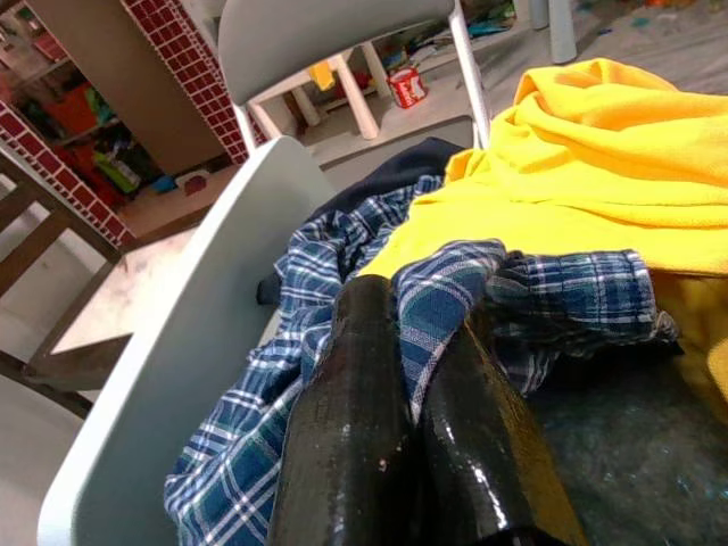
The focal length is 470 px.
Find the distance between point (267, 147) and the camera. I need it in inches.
approximately 17.7 inches

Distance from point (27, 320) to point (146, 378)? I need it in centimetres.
approximately 95.1 centimetres

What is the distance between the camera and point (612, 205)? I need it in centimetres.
approximately 19.0 centimetres

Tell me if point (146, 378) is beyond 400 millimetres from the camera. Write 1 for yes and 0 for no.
0

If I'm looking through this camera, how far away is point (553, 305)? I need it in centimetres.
approximately 11.5 centimetres

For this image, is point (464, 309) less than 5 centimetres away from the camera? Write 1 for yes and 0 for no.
0

